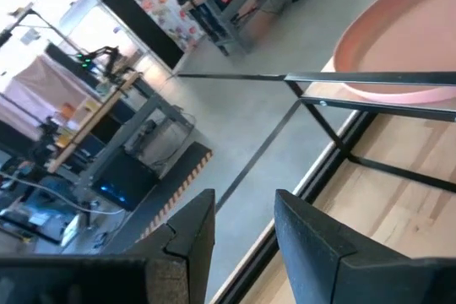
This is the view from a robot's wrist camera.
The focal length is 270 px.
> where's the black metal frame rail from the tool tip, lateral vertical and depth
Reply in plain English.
Roughly 12.5 centimetres right, 4.0 centimetres up and 9.8 centimetres forward.
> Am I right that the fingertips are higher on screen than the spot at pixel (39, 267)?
Yes.
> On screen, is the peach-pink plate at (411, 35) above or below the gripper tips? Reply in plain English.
In the picture, the peach-pink plate at (411, 35) is above the gripper tips.
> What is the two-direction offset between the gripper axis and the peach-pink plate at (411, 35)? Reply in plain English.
Move 17.5 centimetres right and 7.5 centimetres up.
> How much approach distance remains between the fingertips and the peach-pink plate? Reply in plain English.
The peach-pink plate: 19.5 centimetres.
